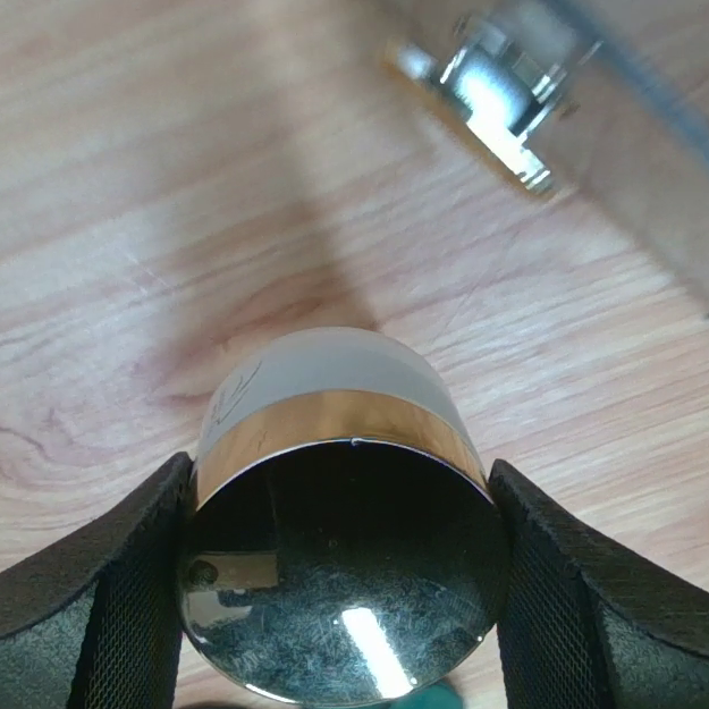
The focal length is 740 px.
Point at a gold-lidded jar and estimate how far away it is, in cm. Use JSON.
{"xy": [347, 550], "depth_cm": 11.4}
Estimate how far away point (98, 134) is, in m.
0.163
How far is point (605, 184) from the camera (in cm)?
18.0
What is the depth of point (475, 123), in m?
0.130
